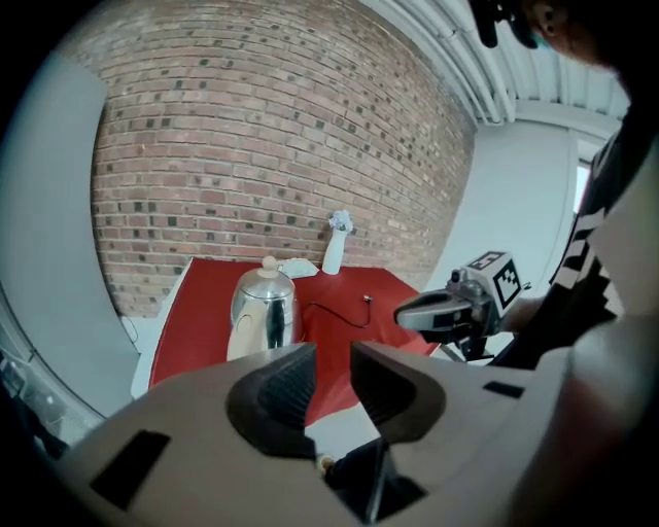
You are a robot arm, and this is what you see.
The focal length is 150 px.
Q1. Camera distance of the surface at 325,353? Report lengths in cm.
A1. 37.2 centimetres.

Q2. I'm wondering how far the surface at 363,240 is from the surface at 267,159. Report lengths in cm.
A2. 70.5 centimetres.

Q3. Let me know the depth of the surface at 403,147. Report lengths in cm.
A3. 79.7 centimetres.

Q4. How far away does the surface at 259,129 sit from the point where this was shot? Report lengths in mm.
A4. 486 millimetres.

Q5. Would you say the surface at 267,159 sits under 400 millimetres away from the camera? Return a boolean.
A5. False

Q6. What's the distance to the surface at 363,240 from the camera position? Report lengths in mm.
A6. 980 millimetres.

